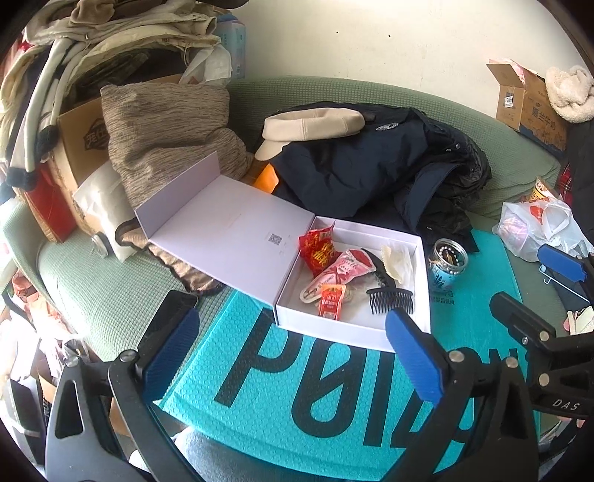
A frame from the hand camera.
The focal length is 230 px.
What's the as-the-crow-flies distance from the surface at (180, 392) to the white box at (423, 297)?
0.389 meters
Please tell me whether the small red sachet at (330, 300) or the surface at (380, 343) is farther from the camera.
The small red sachet at (330, 300)
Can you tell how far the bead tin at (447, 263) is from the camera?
0.324 meters
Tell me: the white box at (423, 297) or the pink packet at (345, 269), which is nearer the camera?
The white box
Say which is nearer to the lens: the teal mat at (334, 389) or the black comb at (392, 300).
The teal mat
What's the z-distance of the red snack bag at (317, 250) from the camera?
0.410 meters
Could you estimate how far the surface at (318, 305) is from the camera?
0.354 meters
